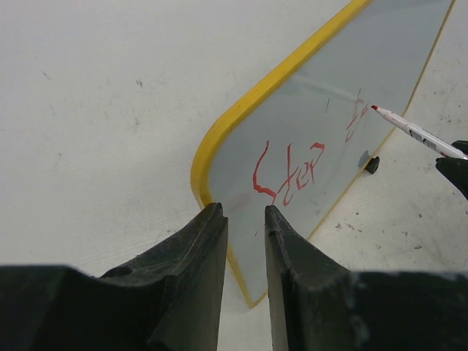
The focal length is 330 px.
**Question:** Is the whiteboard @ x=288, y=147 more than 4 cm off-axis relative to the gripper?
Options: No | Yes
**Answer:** No

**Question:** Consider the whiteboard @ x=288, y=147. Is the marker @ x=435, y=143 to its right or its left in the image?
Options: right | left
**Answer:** right

